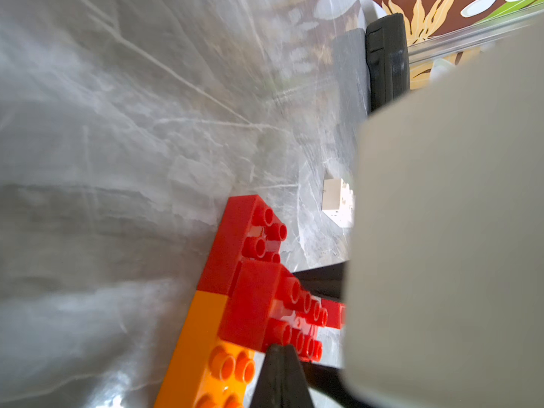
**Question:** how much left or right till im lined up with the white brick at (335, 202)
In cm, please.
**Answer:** Right: 6 centimeters.

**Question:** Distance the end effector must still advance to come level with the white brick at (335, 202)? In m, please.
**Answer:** 0.17 meters.

